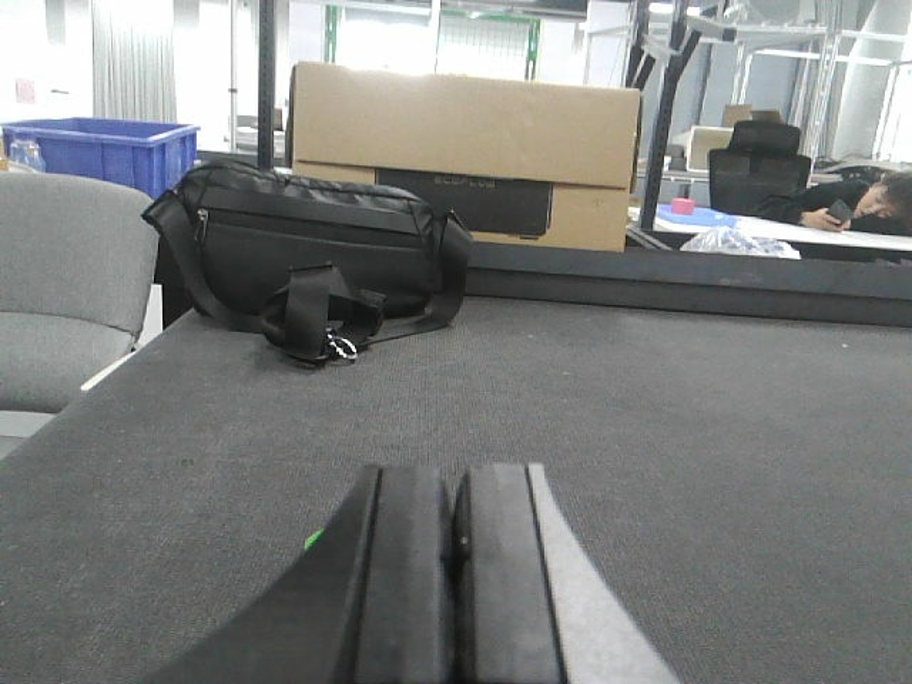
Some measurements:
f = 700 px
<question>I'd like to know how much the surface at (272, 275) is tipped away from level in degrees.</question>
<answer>86</answer>
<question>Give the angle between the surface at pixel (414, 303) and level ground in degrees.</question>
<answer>89</answer>
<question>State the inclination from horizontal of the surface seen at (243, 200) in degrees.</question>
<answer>66</answer>
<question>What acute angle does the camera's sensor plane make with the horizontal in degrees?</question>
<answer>72</answer>
